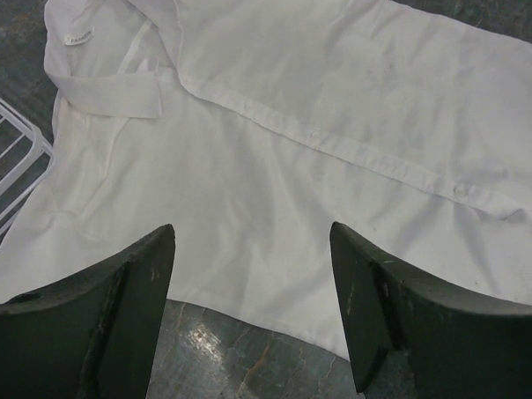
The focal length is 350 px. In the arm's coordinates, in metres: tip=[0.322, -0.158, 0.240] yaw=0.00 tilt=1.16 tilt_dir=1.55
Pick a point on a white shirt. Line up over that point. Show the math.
White shirt: at (248, 113)
Going straight down, the gripper lands at: (246, 264)
Gap right in the image: about 0.002 m
Gap up in the image: about 0.173 m
Image right, in the arm's axes = (cos(yaw), sin(yaw)) = (cos(0.00), sin(0.00)) = (1.000, 0.000)
Image up, in the arm's axes = (-sin(yaw), cos(yaw)) = (0.000, 1.000)
Move = gap right * image right + gap up * image up = 0.002 * (1.000, 0.000) + 0.173 * (0.000, 1.000) = (0.002, 0.173) m
Target = tip + move = (0.322, -0.158) + (0.002, 0.173) = (0.324, 0.015) m
Length of the move = sqrt(0.002^2 + 0.173^2) = 0.173 m
Lined up before moving (within 0.02 m)? 0.173 >= 0.02, so no
